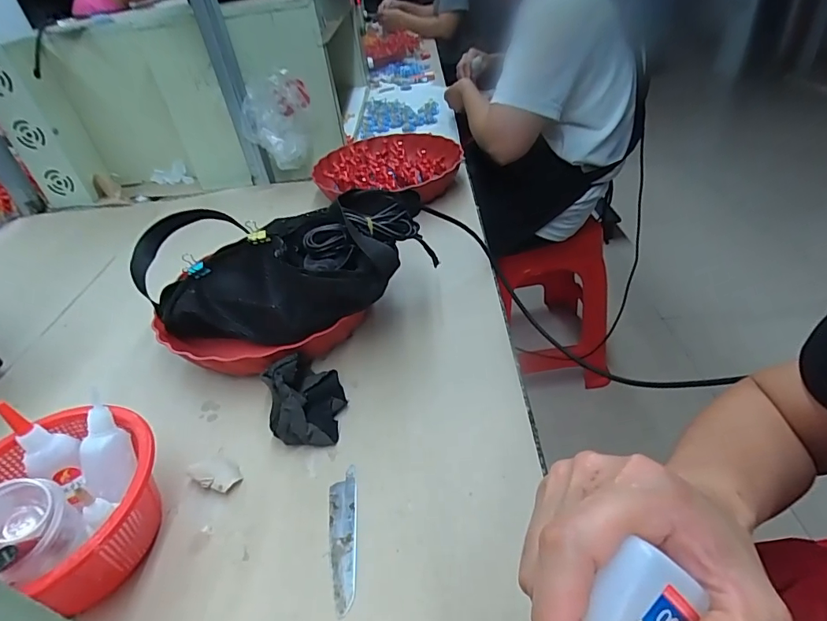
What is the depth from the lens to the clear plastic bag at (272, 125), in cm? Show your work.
Edge pixels: (282, 68), (282, 170)
Physical span across the line of sight ≈ 17.6 cm
Span in pixels = 170 - 68 = 102 px
Focal length ≈ 460 px
Depth = focal length × physical span / span in pixels = 460 × 17.6 / 102 = 79.4 cm
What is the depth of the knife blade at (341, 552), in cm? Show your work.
Edge pixels: (347, 470), (346, 613)
Physical span across the line of sight ≈ 10.4 cm
Span in pixels = √((347 - 346)² + (613 - 470)²) = 143 px
Depth = focal length × physical span / span in pixels = 460 × 10.4 / 143 = 33.5 cm
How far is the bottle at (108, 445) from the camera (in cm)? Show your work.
Edge pixels: (94, 389), (118, 503)
Physical span across the line of sight ≈ 8.8 cm
Span in pixels = √((118 - 94)² + (503 - 389)²) = 116 px
Depth = focal length × physical span / span in pixels = 460 × 8.8 / 116 = 34.9 cm
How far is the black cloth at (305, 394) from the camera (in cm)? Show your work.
Edge pixels: (300, 353), (300, 445)
Physical span across the line of sight ≈ 8.3 cm
Span in pixels = 445 - 353 = 92 px
Depth = focal length × physical span / span in pixels = 460 × 8.3 / 92 = 41.5 cm
